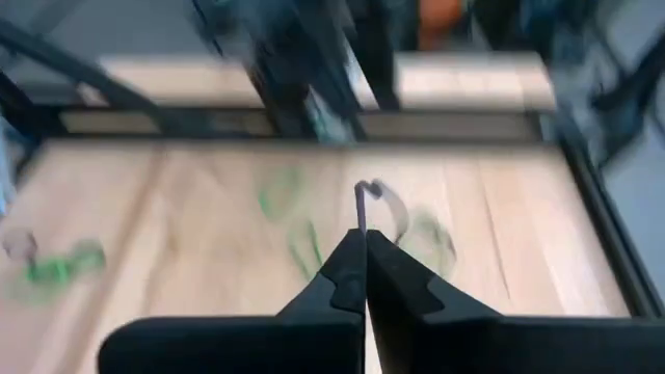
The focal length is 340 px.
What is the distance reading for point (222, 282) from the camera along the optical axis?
364 mm

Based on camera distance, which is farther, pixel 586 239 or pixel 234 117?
pixel 234 117

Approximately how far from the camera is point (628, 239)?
1.195ft

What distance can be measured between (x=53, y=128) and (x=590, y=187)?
71.9cm

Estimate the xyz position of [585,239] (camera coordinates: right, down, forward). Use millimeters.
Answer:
(287, 59, 382)

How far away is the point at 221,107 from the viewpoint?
19.65 inches

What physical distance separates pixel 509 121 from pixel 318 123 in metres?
0.267

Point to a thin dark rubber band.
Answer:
(361, 206)

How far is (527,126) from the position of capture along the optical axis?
46.2 centimetres

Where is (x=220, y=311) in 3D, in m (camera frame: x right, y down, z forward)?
(-0.117, 0.127, 0.347)

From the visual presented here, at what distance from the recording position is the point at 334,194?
0.424 m

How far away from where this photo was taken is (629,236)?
369 mm

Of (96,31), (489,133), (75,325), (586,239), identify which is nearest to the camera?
(75,325)

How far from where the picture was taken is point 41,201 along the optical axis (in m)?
0.429

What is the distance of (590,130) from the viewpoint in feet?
1.419

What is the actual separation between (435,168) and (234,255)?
0.901ft

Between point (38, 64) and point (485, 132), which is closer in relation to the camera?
point (38, 64)

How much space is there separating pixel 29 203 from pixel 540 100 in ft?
2.354
